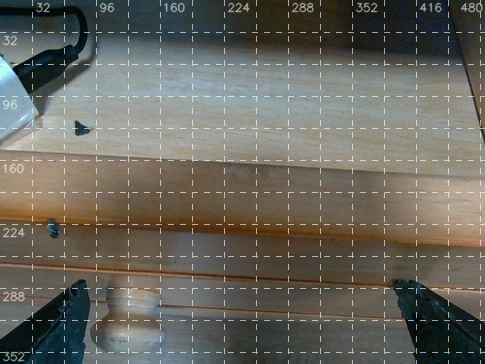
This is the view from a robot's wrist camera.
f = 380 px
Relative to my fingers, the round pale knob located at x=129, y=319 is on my left.
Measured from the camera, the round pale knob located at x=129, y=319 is 112 mm away.
